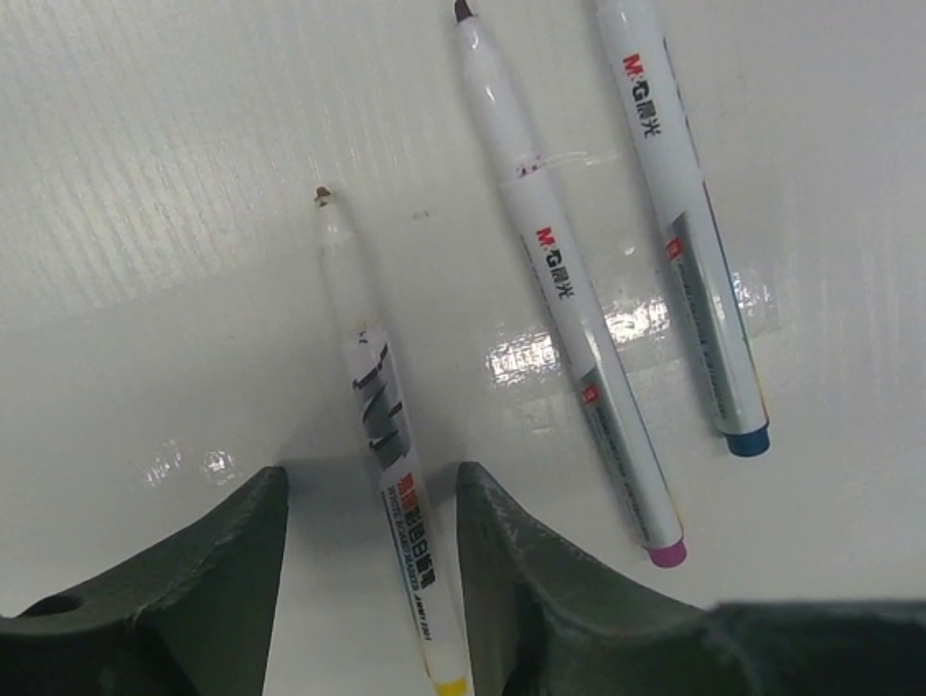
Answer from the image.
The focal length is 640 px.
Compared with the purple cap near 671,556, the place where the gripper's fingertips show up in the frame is higher.
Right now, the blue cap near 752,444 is 8.6 cm from the gripper tips.
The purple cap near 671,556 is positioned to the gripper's right.
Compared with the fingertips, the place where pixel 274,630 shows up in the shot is lower.
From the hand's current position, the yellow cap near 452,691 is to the right.
